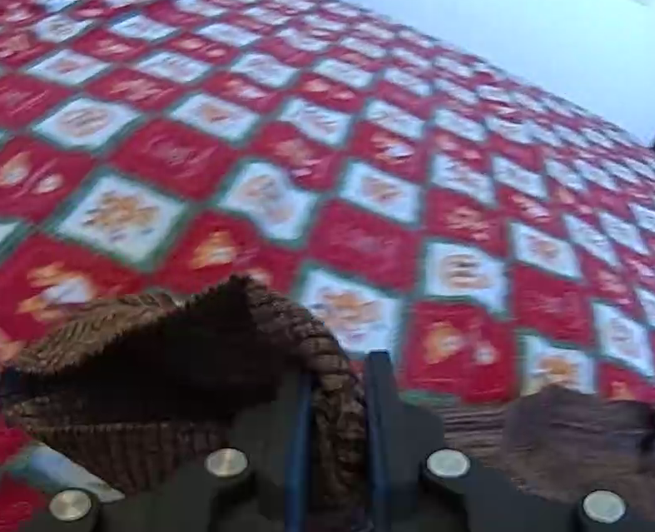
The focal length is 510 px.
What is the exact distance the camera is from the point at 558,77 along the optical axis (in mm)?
1946

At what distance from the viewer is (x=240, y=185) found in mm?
436

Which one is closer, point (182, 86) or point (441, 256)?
point (441, 256)

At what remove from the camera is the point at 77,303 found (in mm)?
289

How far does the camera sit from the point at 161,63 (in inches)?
22.24

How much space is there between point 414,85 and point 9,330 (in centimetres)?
73.2

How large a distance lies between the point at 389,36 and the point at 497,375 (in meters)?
0.884

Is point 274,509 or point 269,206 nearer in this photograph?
point 274,509

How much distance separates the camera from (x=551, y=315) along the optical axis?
0.435 meters

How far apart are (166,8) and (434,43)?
0.692 metres

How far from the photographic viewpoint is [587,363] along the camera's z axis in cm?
40.1

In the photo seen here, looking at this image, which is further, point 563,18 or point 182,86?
point 563,18

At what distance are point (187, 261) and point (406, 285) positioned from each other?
7.13 inches

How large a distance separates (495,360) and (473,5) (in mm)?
1921

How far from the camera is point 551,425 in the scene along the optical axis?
13.21 inches

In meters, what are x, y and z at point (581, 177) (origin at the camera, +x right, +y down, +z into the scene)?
(0.431, -0.145, 0.778)

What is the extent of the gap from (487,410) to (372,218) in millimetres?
220

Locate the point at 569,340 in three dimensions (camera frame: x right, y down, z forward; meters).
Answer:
(0.215, 0.069, 0.415)

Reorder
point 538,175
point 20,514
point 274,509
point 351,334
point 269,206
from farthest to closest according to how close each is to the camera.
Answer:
point 538,175, point 269,206, point 351,334, point 20,514, point 274,509

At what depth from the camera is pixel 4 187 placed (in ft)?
1.099

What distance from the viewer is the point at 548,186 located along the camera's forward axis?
0.683 metres

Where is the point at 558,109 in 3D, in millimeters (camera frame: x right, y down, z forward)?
(559, -374, 1101)

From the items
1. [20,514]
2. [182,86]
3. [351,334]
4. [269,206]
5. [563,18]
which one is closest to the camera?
[20,514]
